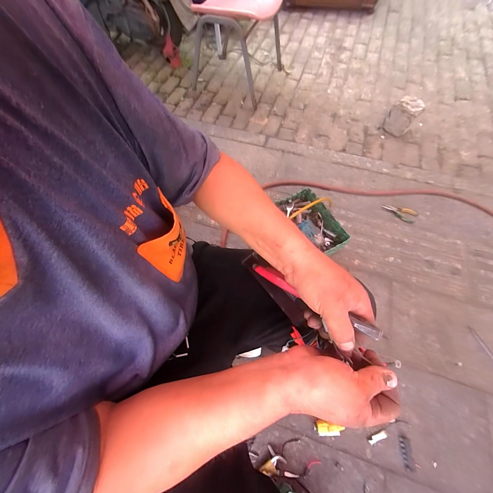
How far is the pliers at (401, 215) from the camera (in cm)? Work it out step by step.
Opposite edges: (382, 205), (414, 221)
Real span parallel to the image plane ≈ 17.5 cm
Apparent span = √((414 − 382)² + (221 − 205)²) = 36 px
Focal length ≈ 210 px
Depth = focal length × real span / apparent span = 210 × 17.5 / 36 = 102.1 cm
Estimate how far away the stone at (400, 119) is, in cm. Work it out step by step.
Opposite edges: (416, 97), (388, 134)
Real span parallel to the image plane ≈ 27.4 cm
Apparent span = √((416 − 388)² + (134 − 97)²) = 46 px
Depth = focal length × real span / apparent span = 210 × 27.4 / 46 = 125.1 cm
